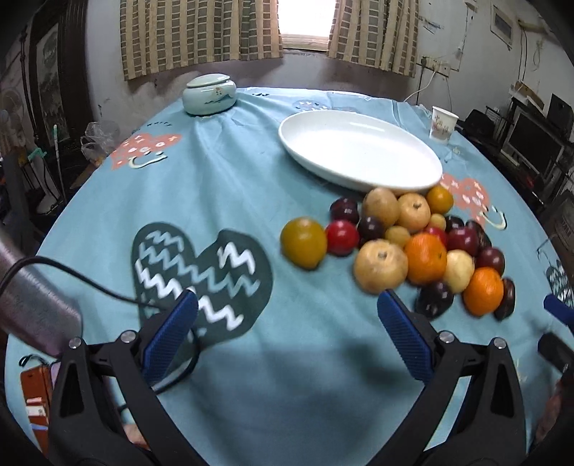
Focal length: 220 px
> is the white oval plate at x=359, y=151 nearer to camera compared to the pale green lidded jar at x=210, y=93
Yes.
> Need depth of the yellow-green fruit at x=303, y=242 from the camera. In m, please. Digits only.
0.170
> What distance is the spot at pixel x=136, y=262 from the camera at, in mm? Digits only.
167
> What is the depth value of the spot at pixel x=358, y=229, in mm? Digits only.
194
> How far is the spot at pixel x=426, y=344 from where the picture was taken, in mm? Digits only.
62
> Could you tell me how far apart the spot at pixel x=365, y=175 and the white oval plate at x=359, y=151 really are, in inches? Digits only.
2.9
